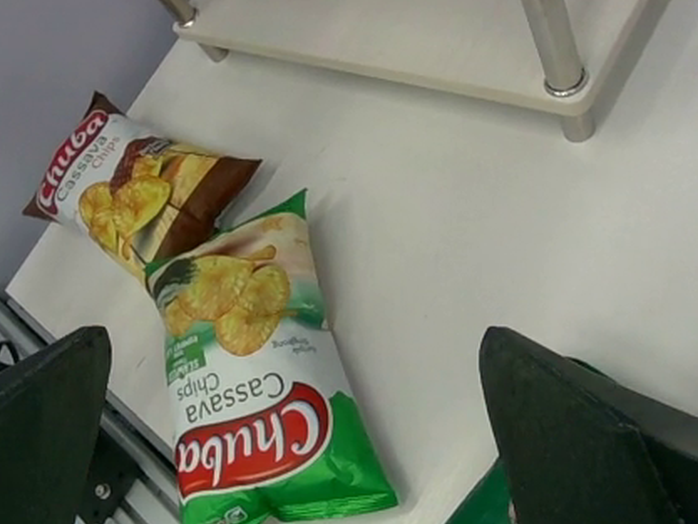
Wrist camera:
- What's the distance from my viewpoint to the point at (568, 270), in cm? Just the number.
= 49.9
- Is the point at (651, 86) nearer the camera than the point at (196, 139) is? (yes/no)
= Yes
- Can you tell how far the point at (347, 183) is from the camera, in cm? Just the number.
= 62.6
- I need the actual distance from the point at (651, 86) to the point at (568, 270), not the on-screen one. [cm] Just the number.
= 16.7
